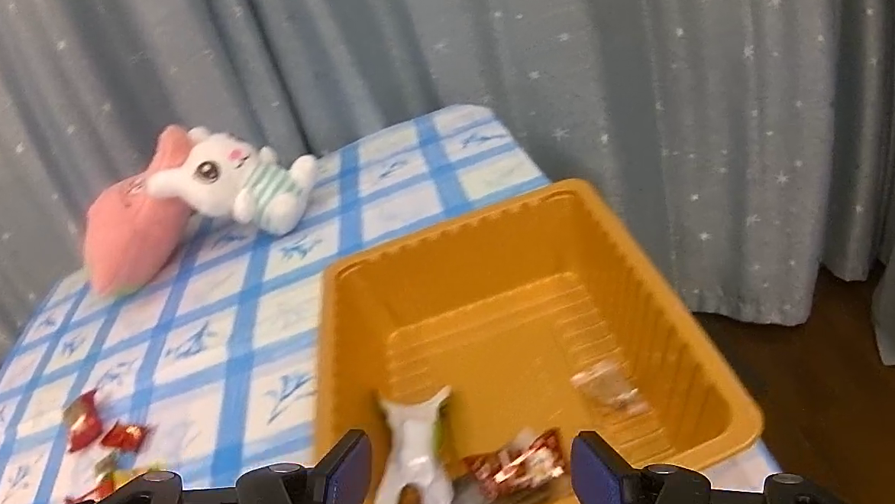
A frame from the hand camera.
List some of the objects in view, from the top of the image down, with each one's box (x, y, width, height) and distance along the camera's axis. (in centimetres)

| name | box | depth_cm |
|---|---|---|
| pink strawberry plush | [83, 125, 109, 171] | 60.9 |
| white plush toy | [145, 127, 172, 109] | 59.0 |
| clear plastic packet | [571, 359, 79, 56] | 34.2 |
| red snack packet | [63, 389, 40, 63] | 45.0 |
| red snack packet | [100, 421, 50, 31] | 42.9 |
| red snack packet | [464, 428, 103, 71] | 28.3 |

